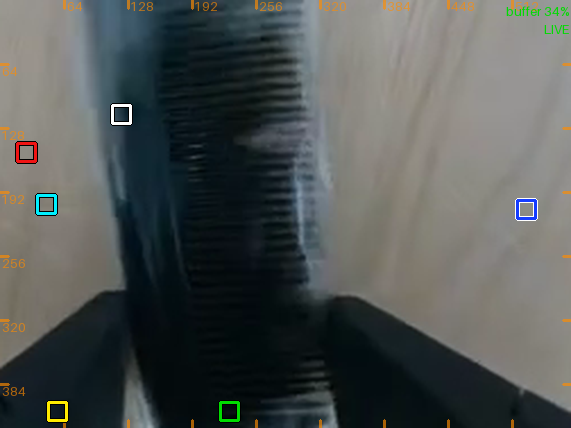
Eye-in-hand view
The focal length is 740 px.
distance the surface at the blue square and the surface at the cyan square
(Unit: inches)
2.4 inches
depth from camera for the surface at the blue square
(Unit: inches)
3.8 inches
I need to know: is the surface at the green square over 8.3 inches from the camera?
No
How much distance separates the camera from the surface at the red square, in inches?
3.5 inches
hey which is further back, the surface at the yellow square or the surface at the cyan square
The surface at the cyan square
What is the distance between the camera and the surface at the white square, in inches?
3.4 inches
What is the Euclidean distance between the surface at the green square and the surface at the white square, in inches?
1.6 inches
